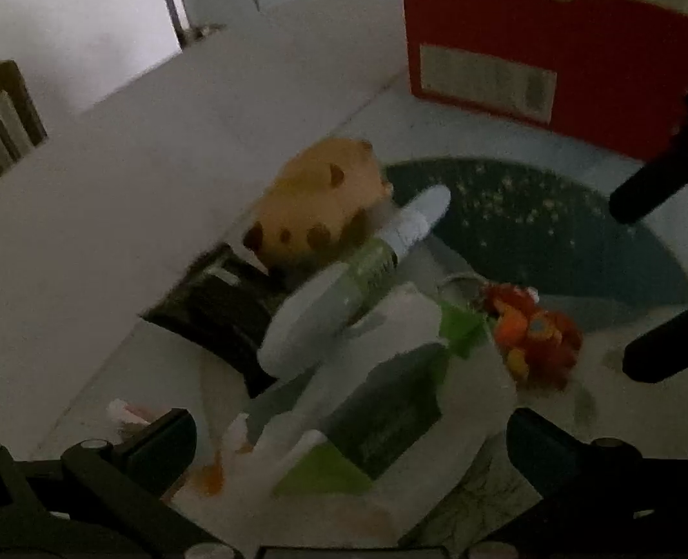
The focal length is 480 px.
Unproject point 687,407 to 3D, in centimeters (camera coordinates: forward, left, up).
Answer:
(16.0, -14.4, -5.3)

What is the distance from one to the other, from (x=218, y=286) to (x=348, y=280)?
0.054m

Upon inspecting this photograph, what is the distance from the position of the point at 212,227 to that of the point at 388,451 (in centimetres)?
18.0

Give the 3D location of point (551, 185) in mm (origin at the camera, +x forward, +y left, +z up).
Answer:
(260, -121, 56)

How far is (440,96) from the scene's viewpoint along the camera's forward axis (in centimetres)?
32.9

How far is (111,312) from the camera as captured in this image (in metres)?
0.237

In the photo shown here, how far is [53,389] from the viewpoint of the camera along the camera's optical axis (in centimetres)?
20.8

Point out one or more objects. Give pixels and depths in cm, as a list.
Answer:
- open red box (551, 49): 25.6 cm

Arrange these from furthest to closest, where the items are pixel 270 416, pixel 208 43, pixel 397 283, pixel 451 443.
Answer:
pixel 208 43, pixel 397 283, pixel 451 443, pixel 270 416

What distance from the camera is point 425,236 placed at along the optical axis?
243 millimetres

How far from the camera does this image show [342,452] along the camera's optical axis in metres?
0.123

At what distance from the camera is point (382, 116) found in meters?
0.328

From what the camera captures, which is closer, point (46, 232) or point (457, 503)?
point (457, 503)

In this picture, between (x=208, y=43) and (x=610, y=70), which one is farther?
(x=208, y=43)

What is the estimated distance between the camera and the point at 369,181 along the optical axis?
227 millimetres

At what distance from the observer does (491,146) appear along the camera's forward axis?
0.957ft

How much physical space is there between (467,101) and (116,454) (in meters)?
0.312

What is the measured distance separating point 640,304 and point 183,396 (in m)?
0.214
